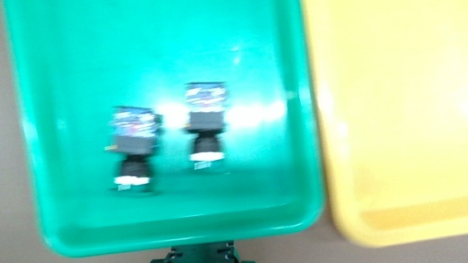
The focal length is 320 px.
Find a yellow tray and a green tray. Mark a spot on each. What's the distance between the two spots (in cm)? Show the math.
Yellow tray: at (399, 33), depth ≈ 28.5 cm
Green tray: at (105, 37), depth ≈ 29.2 cm
Offset in the image plane ≈ 26.7 cm
Depth offset = 29.2 − 28.5 = 0.7 cm
Total distance = √(offset in the image plane² + depth offset²) = √(26.7² + 0.7²) = 26.7 cm
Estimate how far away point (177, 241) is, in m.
0.28
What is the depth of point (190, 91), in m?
0.27
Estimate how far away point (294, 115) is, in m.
0.28
